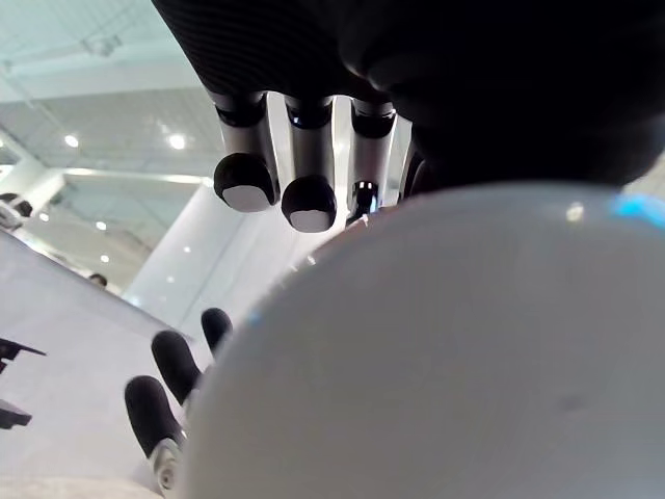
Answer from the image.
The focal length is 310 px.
Depth-wise, pixel <446, 347> or pixel <62, 423>: which comes first? Tell me briefly.

Going with pixel <446, 347>.

Report the depth value at pixel <257, 426>. Answer in a sentence.

That's 64 mm.

Pixel <44, 417> or pixel <562, 390>, farther from camera? Answer in a sentence.

Pixel <44, 417> is the more distant one.

Measure the straight-line distance from pixel <257, 426> to pixel <446, 347>. Answer in a sentence.

I get 42 mm.

Can you see whether pixel <540, 258> or pixel <262, 133> is farther from the camera? Answer in a sentence.

Pixel <262, 133> is deeper.

Using depth, how far is pixel <562, 390> from pixel <62, 423>? Answer in a sentence.

That's roughly 678 mm.

How far is pixel <262, 133> from pixel <540, 258>? Answer in a sentence.

They're about 90 mm apart.

